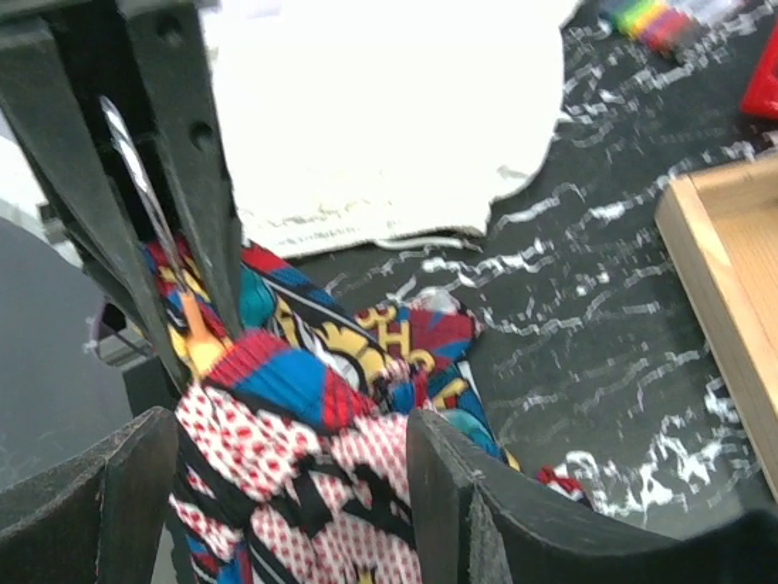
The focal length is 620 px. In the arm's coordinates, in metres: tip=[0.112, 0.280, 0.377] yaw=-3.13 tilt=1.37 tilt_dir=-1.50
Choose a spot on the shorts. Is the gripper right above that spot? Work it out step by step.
Shorts: pixel (314, 485)
Going straight down, the gripper lands at: (309, 444)
Error right in the picture ≈ 0.001 m
Error up in the picture ≈ -0.011 m
Picture right, in the arm's axes = (cos(yaw), sin(yaw)) = (cos(-3.13), sin(-3.13)) = (-1.000, -0.012)
Picture up, in the arm's axes = (-sin(yaw), cos(yaw)) = (0.012, -1.000)
Move = error right · picture right + error up · picture up = 0.001 · (-1.000, -0.012) + (-0.011) · (0.012, -1.000) = (-0.001, 0.011) m
Target = tip + move = (0.112, 0.280) + (-0.001, 0.011) = (0.111, 0.291) m
Length of the move = √((-0.001)² + 0.011²) = 0.011 m
Lined up (within 0.02 m)? 0.011 < 0.02, so yes
